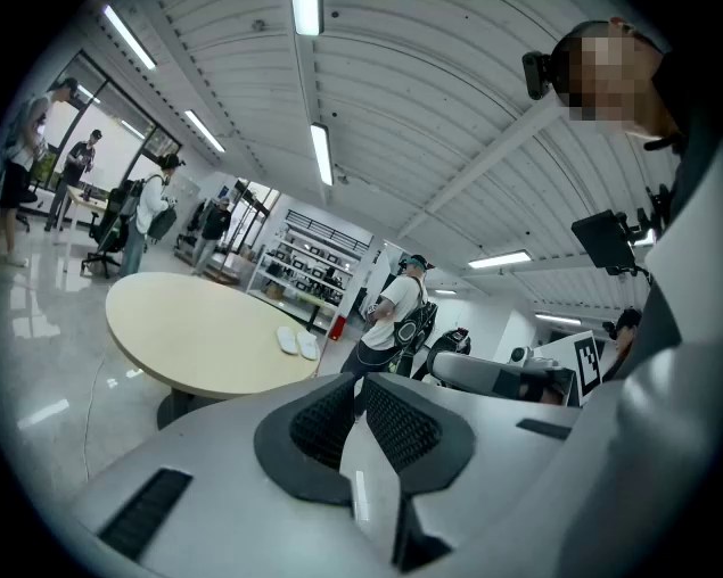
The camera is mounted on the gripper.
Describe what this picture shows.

A wide-angle view past a gripper shows a bright white room with a pale oval table holding a pair of white slippers, shelves at the back, and several people standing around.

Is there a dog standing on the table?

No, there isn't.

i need the depth for the point at (386, 188)
Answer in m. Use a full sentence.

The distance between the camera and the point at (386, 188) comes out to 2.7 meters.

Which has the lower depth value, the point at (262, 321) or the point at (281, 305)? Use a full sentence.

Of the point at (262, 321) and the point at (281, 305), nearest the camera position is the point at (262, 321).

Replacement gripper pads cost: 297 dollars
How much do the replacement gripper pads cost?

297 dollars

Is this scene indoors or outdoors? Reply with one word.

Indoors

So how far away from us is the slippers at (300, 341) in this picture in m? Use a full sentence.

The slippers at (300, 341) sit 0.8 meters from the camera.

